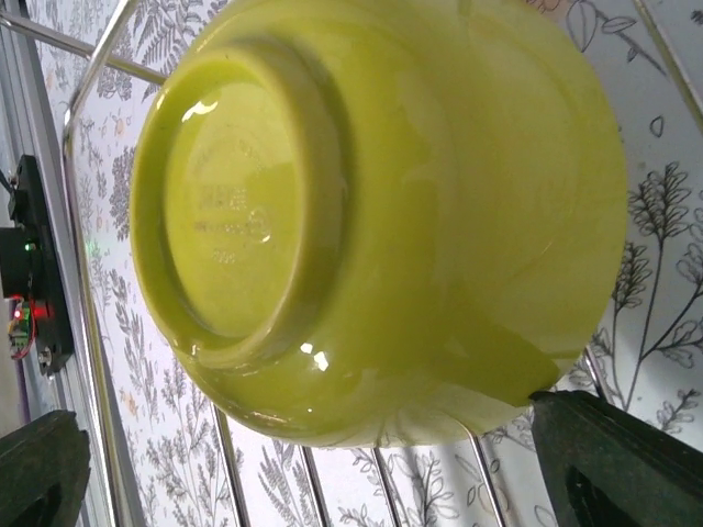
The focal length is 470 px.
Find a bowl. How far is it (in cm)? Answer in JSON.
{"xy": [385, 209], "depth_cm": 6.9}
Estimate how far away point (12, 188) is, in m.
0.445
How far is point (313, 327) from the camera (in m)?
0.075
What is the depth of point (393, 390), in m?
0.077
